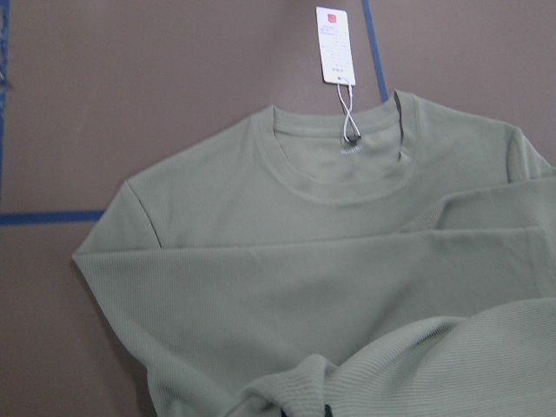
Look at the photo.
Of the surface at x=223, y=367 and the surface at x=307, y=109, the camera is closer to the surface at x=223, y=367.
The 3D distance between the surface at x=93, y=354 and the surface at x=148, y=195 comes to 14.3 cm.
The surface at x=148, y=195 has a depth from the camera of 37.1 cm.
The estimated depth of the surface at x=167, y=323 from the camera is 35.0 cm.
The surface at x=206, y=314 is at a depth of 36.3 cm.
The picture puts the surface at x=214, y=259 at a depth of 37.8 cm.
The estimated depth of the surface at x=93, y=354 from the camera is 33.1 cm.
